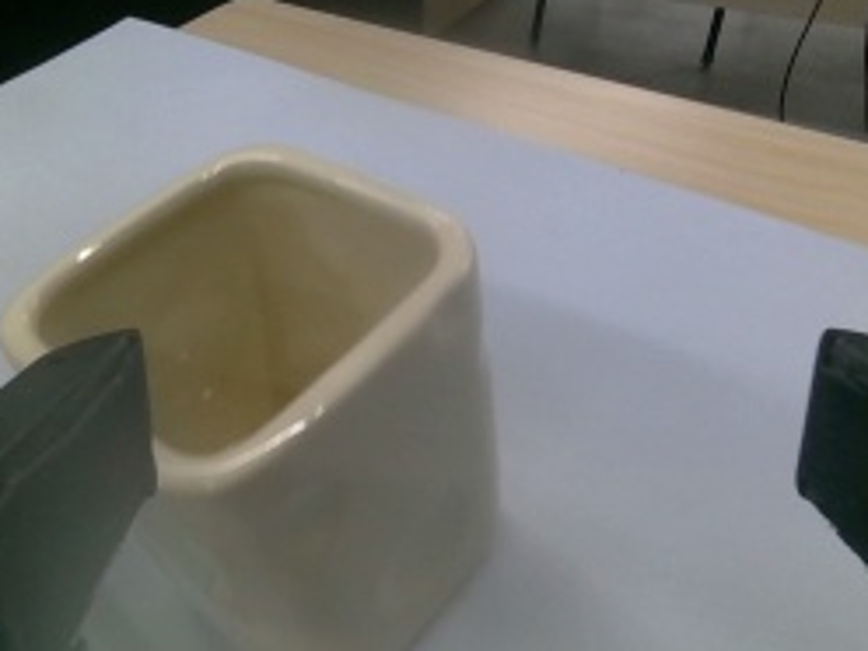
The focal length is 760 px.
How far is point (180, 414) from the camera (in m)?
0.210
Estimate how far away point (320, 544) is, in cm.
14.3
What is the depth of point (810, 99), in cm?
149.9
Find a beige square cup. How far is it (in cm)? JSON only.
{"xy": [288, 274], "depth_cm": 20.6}
